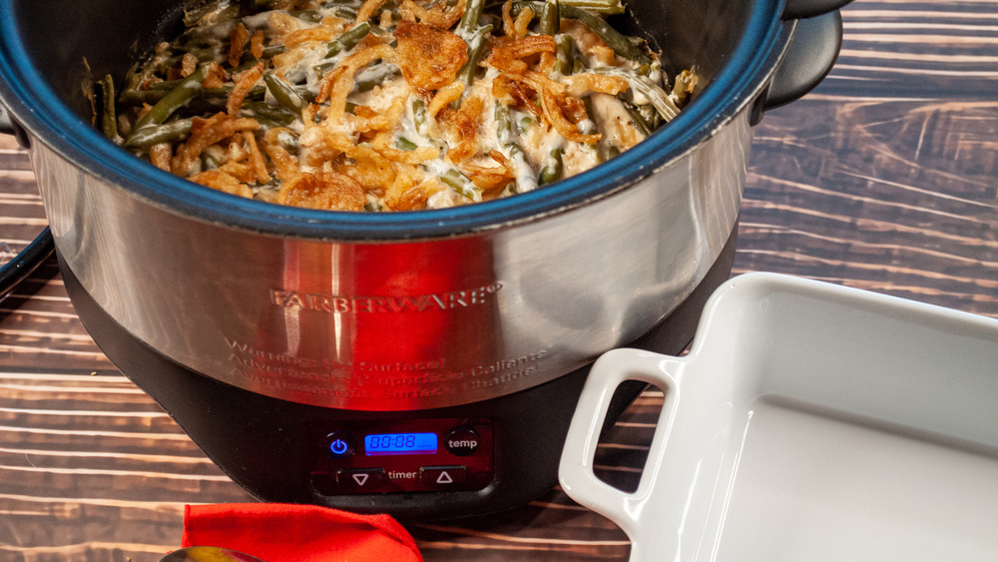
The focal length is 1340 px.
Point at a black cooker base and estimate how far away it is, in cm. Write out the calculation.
Pixel: (329, 434)
Edge pixels: (115, 364), (609, 419)
Apparent span = √((609 − 115)² + (419 − 364)²) = 497 px
Actual span ≈ 21.5 cm
Distance = focal length × actual span / apparent span = 1340 × 21.5 / 497 = 58.0 cm
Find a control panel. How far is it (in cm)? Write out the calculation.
Pixel: (403, 456)
Edge pixels: (313, 460), (491, 452)
Apparent span = √((491 − 313)² + (460 − 452)²) = 178 px
Actual span ≈ 7.6 cm
Distance = focal length × actual span / apparent span = 1340 × 7.6 / 178 = 57.2 cm
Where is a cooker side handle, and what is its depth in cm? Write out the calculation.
Pixel: (804, 61)
Edge pixels: (754, 123), (839, 13)
Apparent span = √((839 − 754)² + (123 − 13)²) = 139 px
Actual span ≈ 5.8 cm
Distance = focal length × actual span / apparent span = 1340 × 5.8 / 139 = 55.9 cm
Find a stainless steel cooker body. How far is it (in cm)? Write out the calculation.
Pixel: (401, 284)
Edge pixels: (92, 294), (711, 265)
Apparent span = √((711 − 92)² + (294 − 265)²) = 620 px
Actual span ≈ 23.9 cm
Distance = focal length × actual span / apparent span = 1340 × 23.9 / 620 = 51.7 cm
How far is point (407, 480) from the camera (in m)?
0.579
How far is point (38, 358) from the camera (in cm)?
67.6
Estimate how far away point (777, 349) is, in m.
0.604
